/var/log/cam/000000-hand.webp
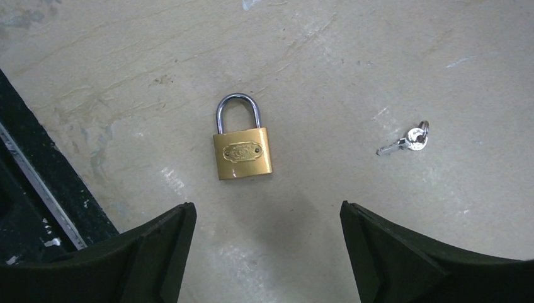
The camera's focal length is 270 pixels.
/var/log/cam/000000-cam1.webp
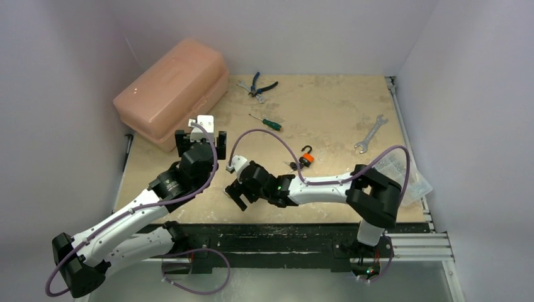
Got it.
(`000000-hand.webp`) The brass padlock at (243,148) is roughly 36 millimeters across.
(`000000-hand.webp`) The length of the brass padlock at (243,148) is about 58 millimeters.
